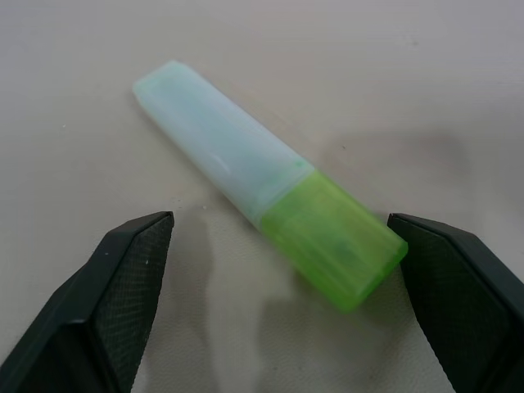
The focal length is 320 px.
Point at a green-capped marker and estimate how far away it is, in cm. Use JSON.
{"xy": [333, 241], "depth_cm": 8.3}
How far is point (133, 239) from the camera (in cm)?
7.2
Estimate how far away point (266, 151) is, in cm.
9.9
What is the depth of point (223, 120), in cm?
10.7
